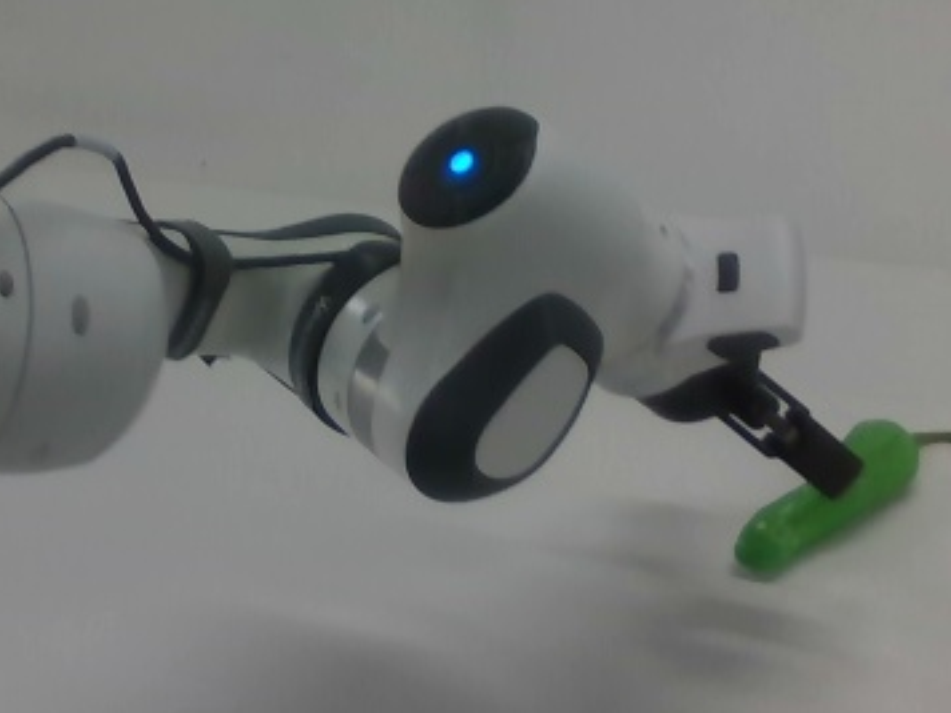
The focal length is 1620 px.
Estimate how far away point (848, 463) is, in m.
0.862
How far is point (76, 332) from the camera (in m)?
0.587
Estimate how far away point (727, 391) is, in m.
0.843
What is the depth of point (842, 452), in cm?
85.6
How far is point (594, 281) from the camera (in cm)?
74.2
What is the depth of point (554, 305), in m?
0.731
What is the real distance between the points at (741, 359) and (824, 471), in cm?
8.8
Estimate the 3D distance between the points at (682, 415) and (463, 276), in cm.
20.4
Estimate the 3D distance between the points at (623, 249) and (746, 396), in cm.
15.7
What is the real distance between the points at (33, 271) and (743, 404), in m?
0.435
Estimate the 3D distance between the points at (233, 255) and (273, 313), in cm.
4.4
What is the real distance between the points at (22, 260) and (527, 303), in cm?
24.7
